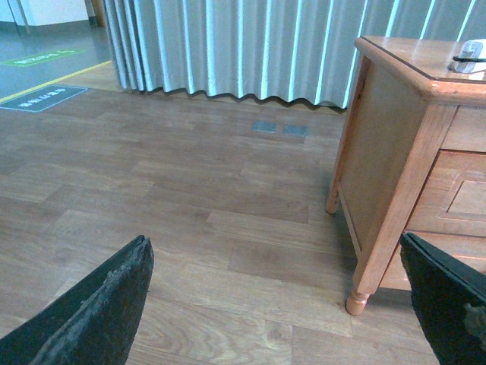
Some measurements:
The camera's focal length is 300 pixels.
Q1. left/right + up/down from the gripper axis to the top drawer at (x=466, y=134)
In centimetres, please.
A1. right: 29.6, then down: 7.7

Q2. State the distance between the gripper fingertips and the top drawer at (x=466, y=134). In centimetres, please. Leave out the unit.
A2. 43.6

